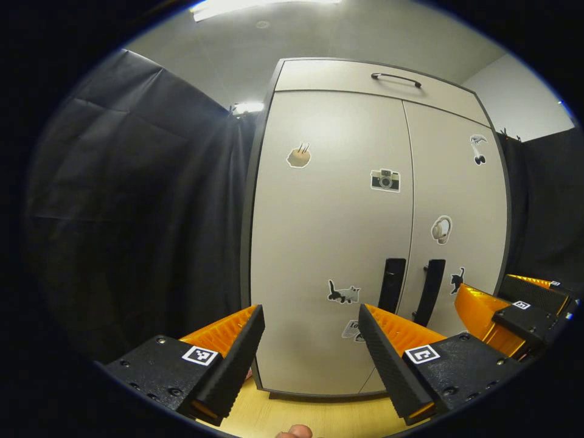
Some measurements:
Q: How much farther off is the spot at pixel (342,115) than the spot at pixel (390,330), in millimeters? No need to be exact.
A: 182 mm.
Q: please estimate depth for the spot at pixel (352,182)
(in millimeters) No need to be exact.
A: 268 mm.
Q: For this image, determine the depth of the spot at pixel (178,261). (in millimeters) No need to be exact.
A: 558 mm.
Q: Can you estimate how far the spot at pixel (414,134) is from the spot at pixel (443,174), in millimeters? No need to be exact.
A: 90 mm.
